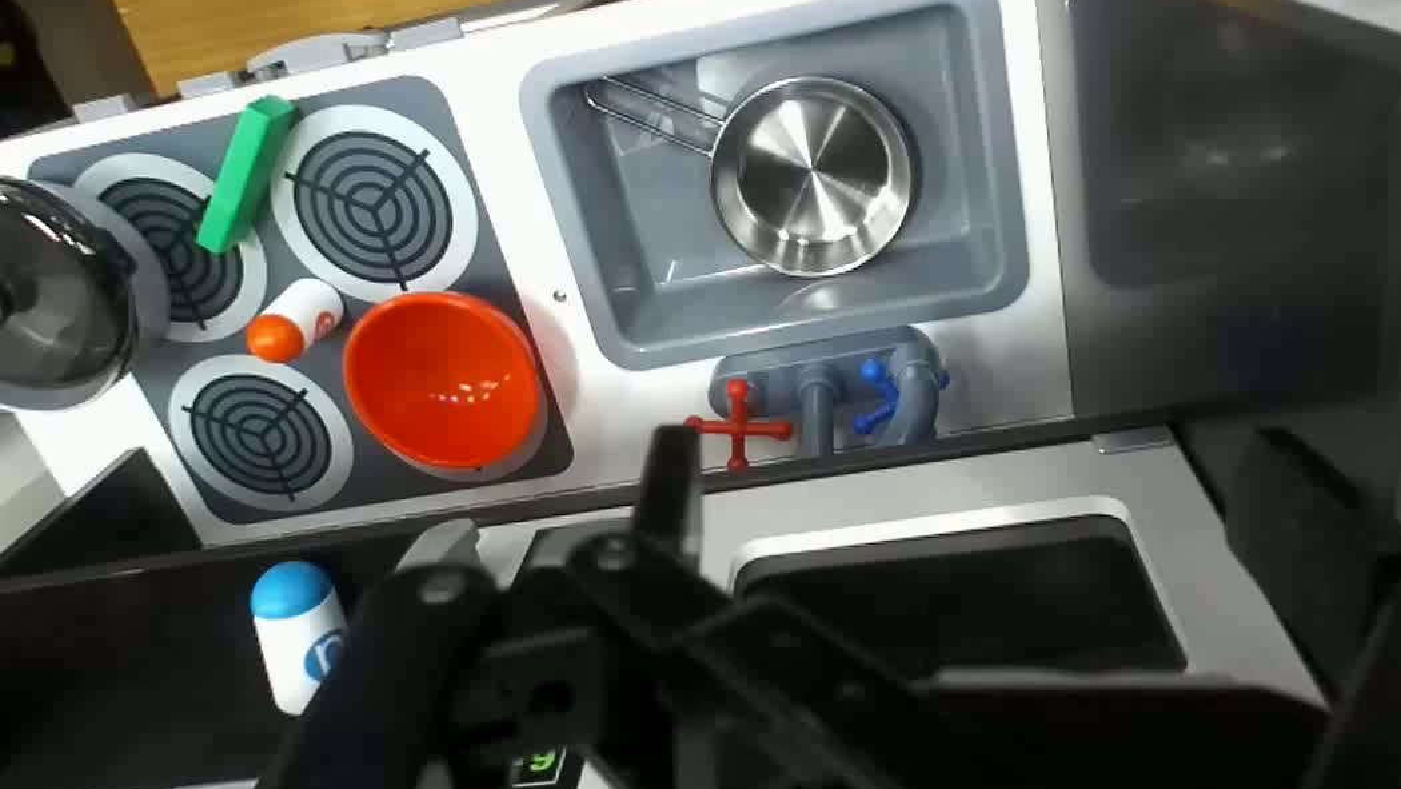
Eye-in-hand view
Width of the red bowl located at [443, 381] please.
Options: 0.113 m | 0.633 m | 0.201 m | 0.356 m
0.113 m
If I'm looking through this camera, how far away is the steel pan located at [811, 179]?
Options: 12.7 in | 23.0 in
23.0 in
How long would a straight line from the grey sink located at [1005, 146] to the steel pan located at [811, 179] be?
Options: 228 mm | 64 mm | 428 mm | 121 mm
121 mm
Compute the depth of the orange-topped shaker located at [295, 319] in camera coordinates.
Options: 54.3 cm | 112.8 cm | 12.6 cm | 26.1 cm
54.3 cm
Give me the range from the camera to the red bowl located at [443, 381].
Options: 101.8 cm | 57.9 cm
57.9 cm
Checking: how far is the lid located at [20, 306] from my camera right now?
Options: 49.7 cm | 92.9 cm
49.7 cm
